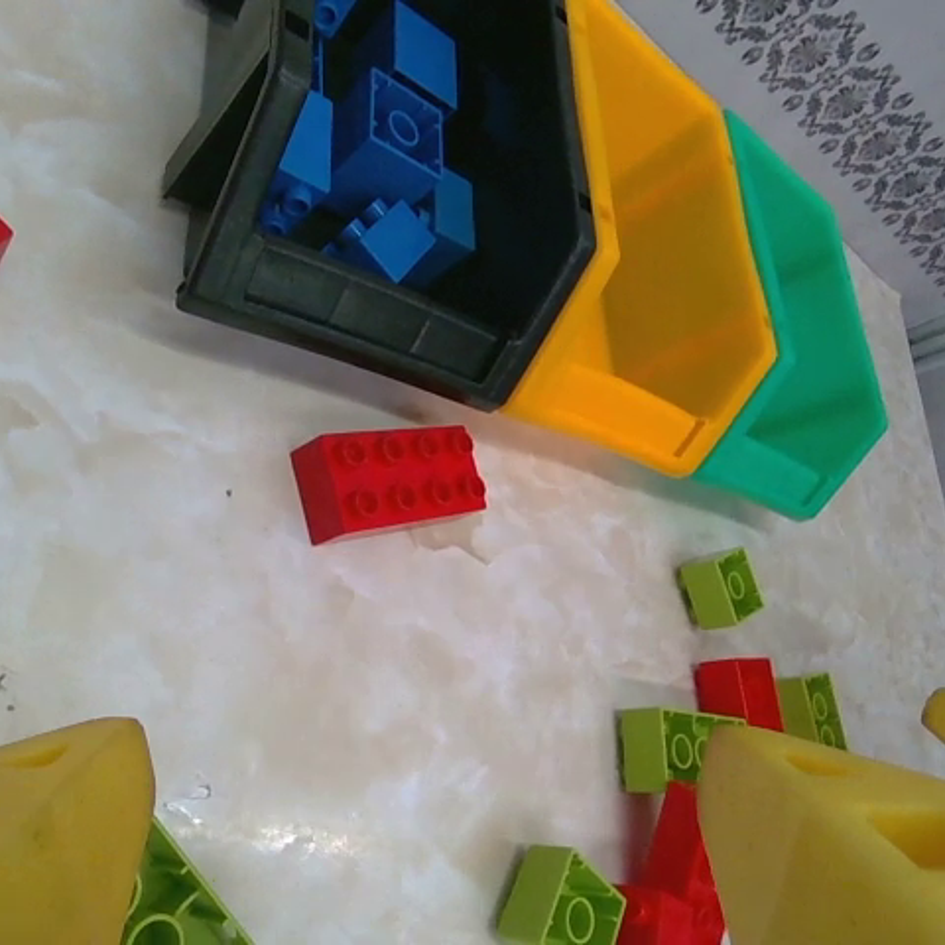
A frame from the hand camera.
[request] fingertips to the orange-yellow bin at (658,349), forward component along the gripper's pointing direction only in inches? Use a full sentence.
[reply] The forward offset of the orange-yellow bin at (658,349) from the gripper's fingertips along the gripper's axis is 11.4 inches.
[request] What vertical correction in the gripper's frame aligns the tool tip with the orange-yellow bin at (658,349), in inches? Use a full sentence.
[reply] In the gripper frame, the vertical correction needed to align with the orange-yellow bin at (658,349) is 1.3 inches down.
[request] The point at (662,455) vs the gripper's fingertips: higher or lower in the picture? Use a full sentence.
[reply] In the picture, the point at (662,455) appears higher than the gripper's fingertips.
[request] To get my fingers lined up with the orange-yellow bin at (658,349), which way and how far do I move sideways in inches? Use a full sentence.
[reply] The left-right offset of the orange-yellow bin at (658,349) with respect to the end effector is 4.3 inches to the right.
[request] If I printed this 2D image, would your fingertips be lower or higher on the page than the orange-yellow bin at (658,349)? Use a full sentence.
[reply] The fingertips are lower in the 2D image.
